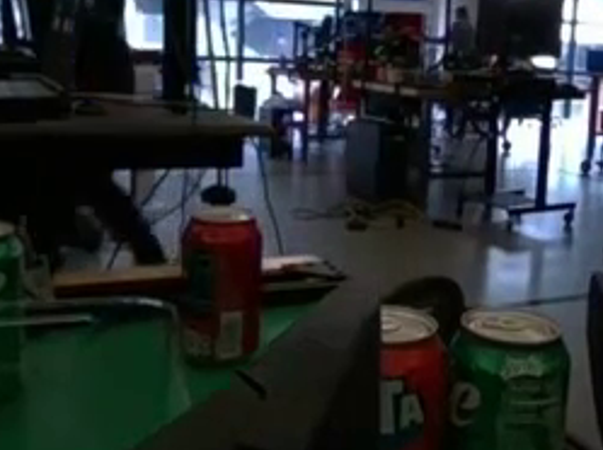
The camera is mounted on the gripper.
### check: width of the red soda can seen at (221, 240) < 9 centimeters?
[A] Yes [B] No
A

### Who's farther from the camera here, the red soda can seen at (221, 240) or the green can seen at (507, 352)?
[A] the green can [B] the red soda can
B

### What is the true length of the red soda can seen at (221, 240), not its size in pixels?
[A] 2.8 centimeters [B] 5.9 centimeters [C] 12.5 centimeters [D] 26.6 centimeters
C

